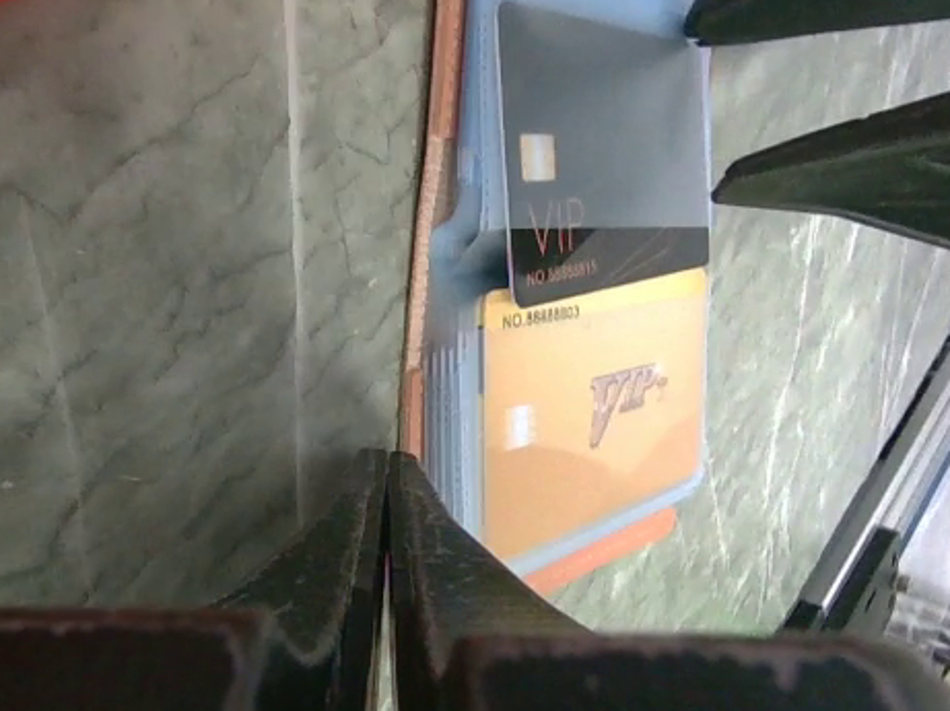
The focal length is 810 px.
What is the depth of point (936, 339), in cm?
45.4
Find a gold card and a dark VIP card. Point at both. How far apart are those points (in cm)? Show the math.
Gold card: pixel (594, 376), depth ≈ 17.7 cm
Dark VIP card: pixel (604, 108), depth ≈ 16.7 cm
Difference in the image plane ≈ 5.6 cm
Depth difference = 17.7 − 16.7 = 1.0 cm
Distance = √(difference in the image plane² + depth difference²) = √(5.6² + 1.0²) = 5.7 cm
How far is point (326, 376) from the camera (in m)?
0.142
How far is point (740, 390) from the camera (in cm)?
27.0
